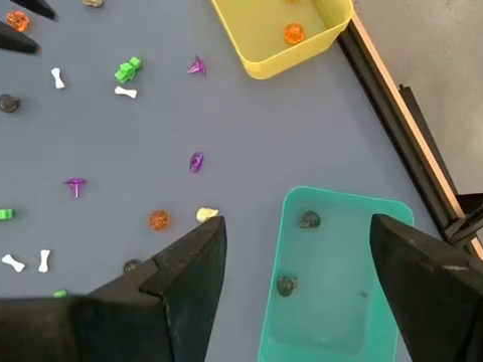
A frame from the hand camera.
Give the distance from the end effector fingertips to the teal tray at pixel (329,323). [centimeters] Leave out the unit. -> 30.2
Along the line the hand is pointing, how far ahead of the fingertips does the yellow tray at pixel (255,19) lie, in centimeters? Leave out the unit. -> 34.5
how much sideways and how much vertical for the gripper to target the yellow tray at pixel (255,19)
[centimeters] -> 2.4 to the left; 9.9 up
